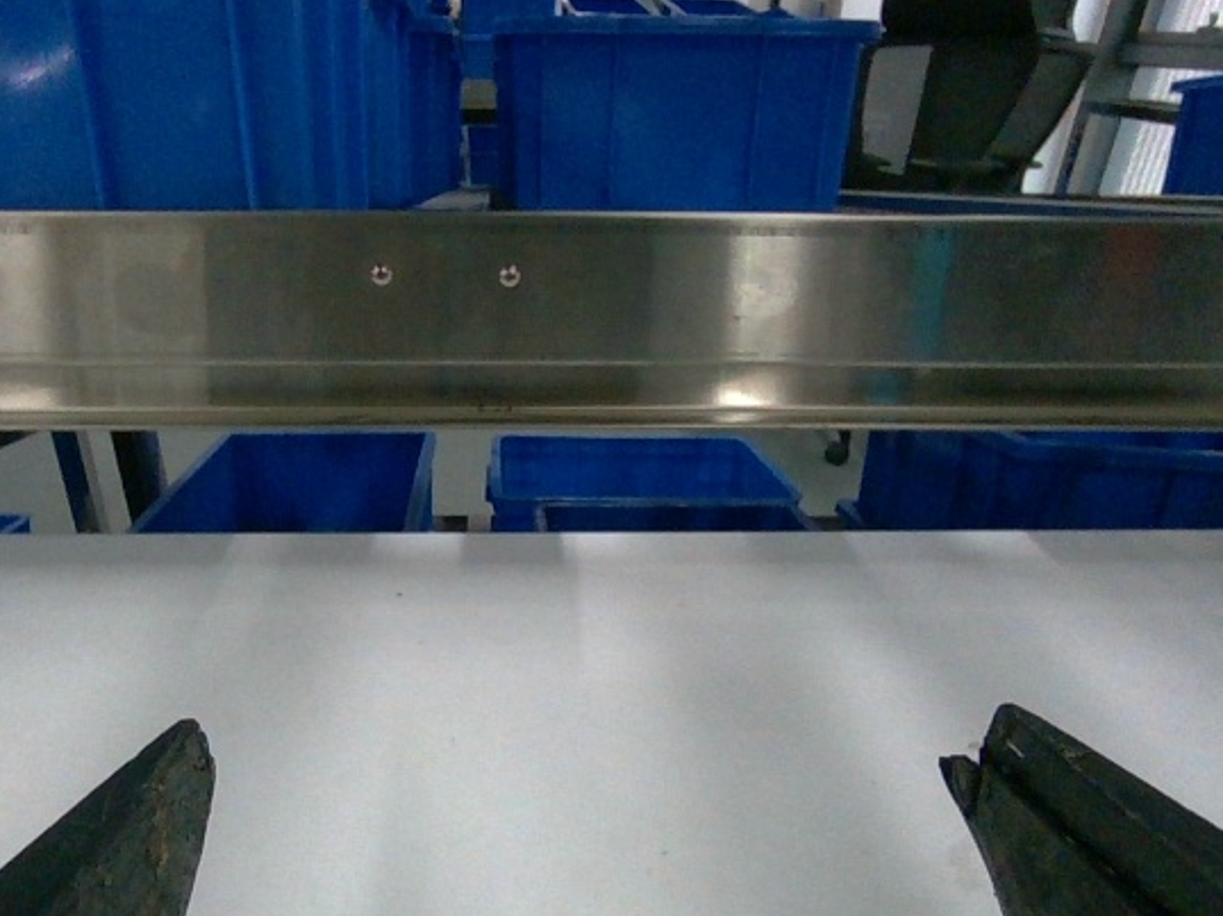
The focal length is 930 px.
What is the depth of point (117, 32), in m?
0.375
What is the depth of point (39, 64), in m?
0.379
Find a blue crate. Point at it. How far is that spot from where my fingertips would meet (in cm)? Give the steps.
Where the fingertips would meet: at (600, 757), depth ≈ 10.0 cm
Blue crate: at (628, 114), depth ≈ 84.5 cm
Ahead = object depth - fingertip depth = 84.5 - 10.0 = 74.5 cm
Right of the fingertips ≈ 9.0 cm
Down from the fingertips ≈ -42.1 cm
Straight-line distance = √(ahead² + right² + down²) = √(74.5² + 9.0² + (-42.1)²) = 86.0 cm
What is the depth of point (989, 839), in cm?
9.3
